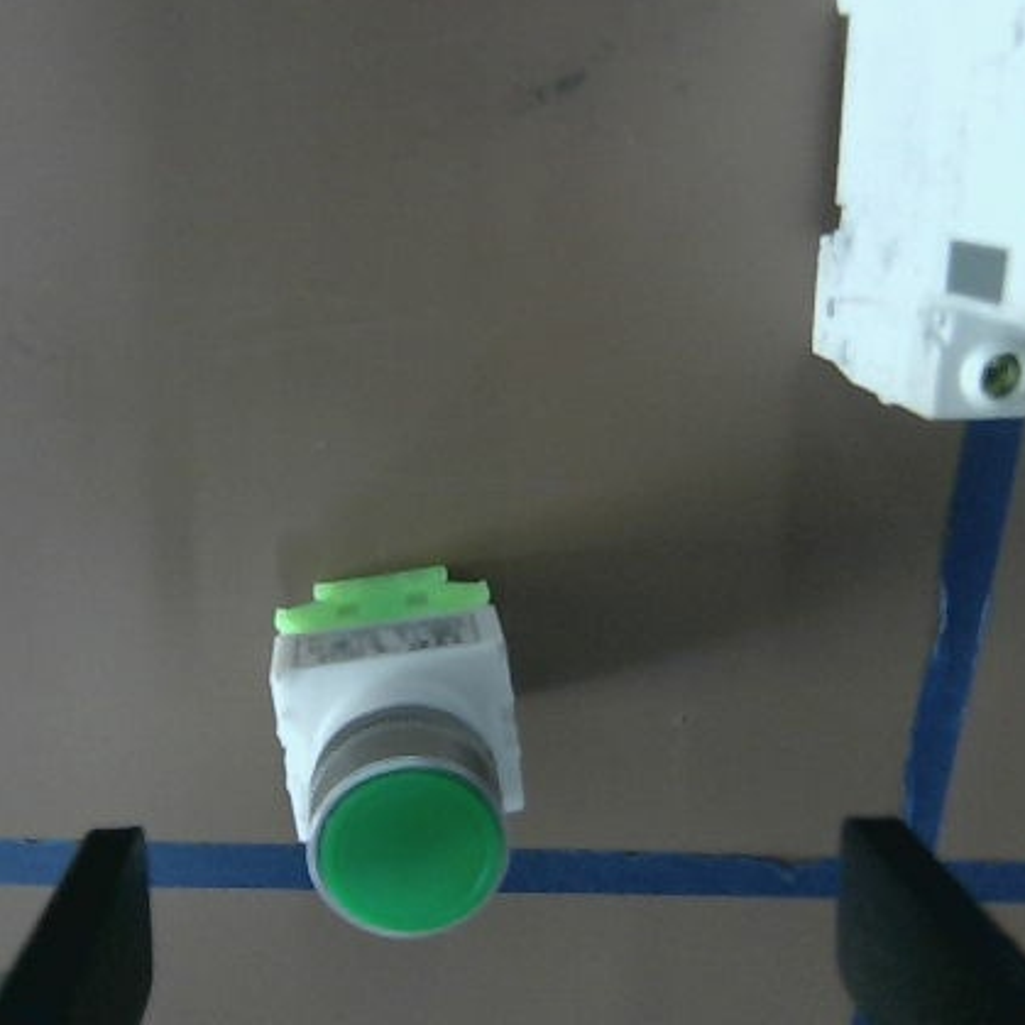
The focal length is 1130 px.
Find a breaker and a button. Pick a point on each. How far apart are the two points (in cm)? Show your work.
Breaker: pixel (1006, 130), depth ≈ 14.6 cm
Button: pixel (395, 754), depth ≈ 15.1 cm
Offset across the image ≈ 11.4 cm
Depth offset = 15.1 - 14.6 = 0.5 cm
Straight-line distance = sqrt(offset across the image^2 + depth offset^2) = sqrt(11.4^2 + 0.5^2) = 11.4 cm
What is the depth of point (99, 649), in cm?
20.8
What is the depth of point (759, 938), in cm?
23.0
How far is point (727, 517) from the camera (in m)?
0.21
